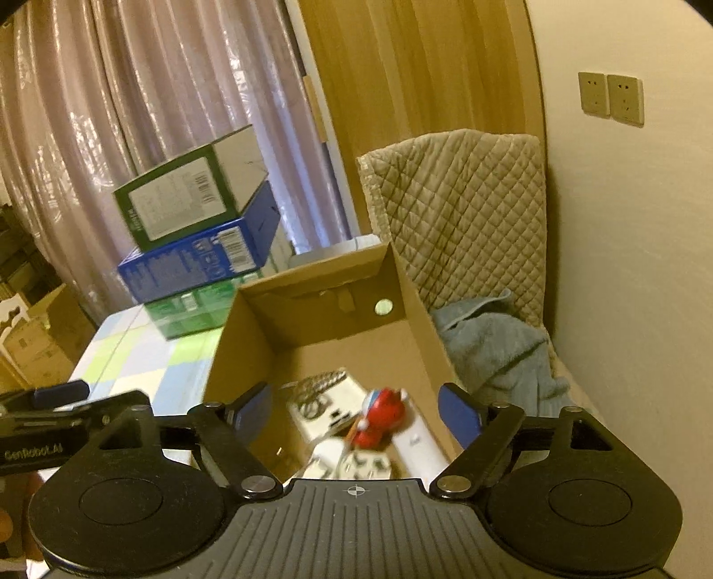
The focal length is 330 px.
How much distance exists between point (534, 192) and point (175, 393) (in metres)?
0.822

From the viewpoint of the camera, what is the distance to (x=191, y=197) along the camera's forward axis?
17.48 inches

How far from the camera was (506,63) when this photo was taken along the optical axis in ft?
1.755

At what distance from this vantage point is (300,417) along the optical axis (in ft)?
1.248

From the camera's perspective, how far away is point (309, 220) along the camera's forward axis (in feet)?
5.284

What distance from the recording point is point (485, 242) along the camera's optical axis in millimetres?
702

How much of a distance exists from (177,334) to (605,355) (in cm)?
97.5

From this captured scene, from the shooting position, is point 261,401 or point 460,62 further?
point 460,62

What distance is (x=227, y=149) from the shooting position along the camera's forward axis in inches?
17.90

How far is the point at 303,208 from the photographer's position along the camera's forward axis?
1.568m

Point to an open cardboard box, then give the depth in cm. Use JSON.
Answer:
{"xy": [312, 312], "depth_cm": 46.0}

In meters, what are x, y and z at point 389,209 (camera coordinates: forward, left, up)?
(0.650, -0.069, 0.198)

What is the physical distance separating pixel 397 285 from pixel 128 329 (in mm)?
677

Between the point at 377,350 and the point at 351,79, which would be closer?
the point at 377,350

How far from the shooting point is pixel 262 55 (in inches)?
43.12

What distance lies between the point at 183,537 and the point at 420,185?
2.233ft

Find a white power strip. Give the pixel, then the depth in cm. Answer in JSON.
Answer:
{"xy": [330, 410], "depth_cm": 38.0}

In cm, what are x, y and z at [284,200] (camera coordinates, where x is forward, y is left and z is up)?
(152.5, 34.2, 51.8)

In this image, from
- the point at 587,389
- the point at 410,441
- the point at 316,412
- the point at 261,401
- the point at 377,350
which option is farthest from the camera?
the point at 587,389
